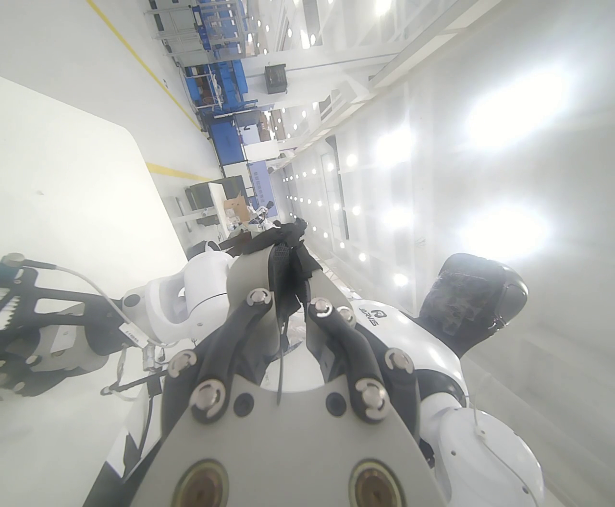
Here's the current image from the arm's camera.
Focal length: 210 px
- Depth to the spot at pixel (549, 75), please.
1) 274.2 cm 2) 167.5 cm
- 1)
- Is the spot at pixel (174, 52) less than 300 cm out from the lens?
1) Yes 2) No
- 2)
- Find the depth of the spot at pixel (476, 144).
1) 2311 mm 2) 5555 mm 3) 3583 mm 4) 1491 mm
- 3)
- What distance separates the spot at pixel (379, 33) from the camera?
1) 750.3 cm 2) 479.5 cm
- 2)
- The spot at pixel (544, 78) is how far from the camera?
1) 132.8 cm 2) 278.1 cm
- 2)
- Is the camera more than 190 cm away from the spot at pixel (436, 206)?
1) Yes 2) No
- 1)
